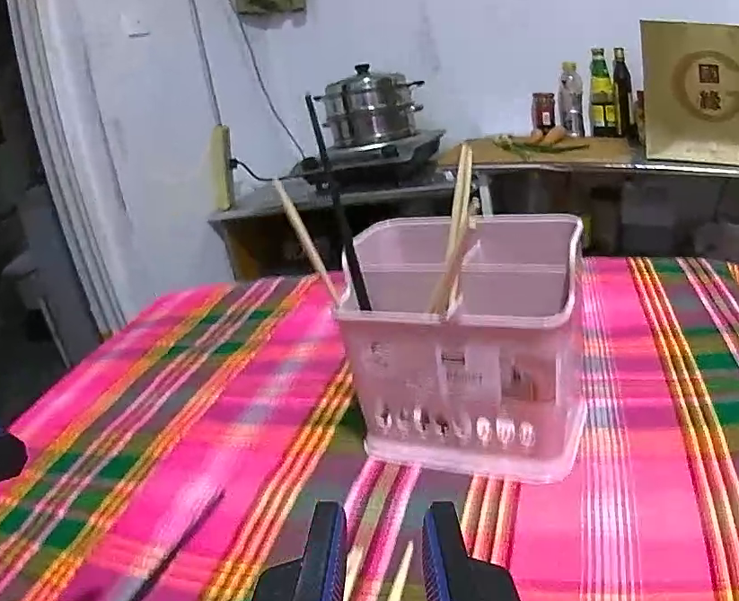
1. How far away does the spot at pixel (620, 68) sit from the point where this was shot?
Approx. 131.8 cm.
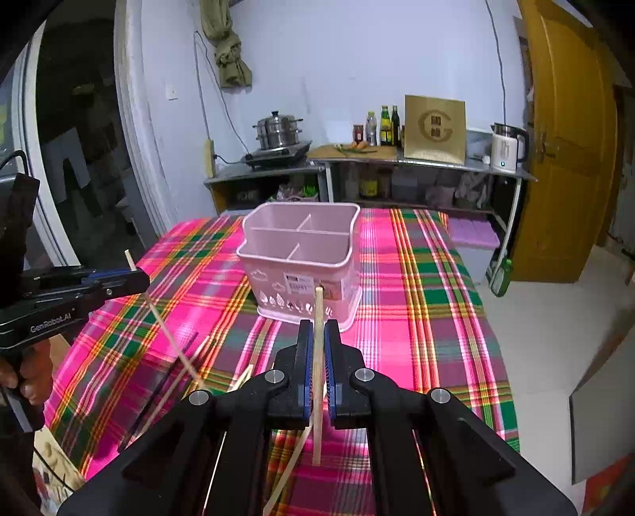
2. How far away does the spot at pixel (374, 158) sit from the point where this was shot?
Approx. 100.6 cm.
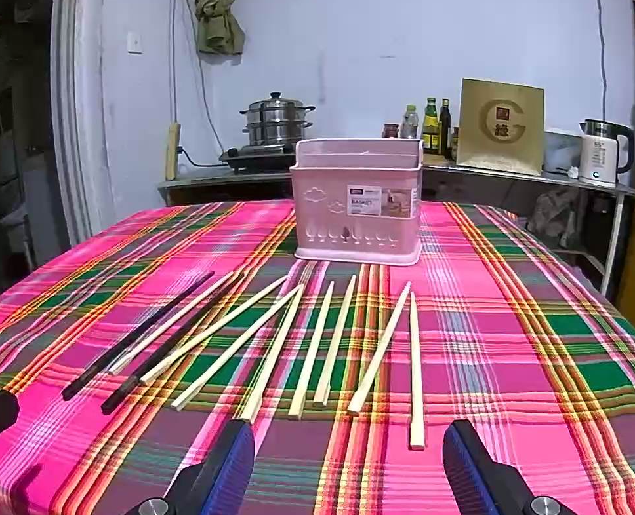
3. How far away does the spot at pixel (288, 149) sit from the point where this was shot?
Approx. 143.0 cm.
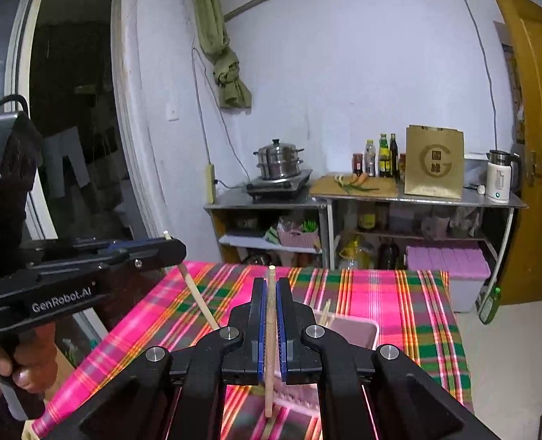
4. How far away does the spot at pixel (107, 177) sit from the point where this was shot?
Approx. 260.0 cm.
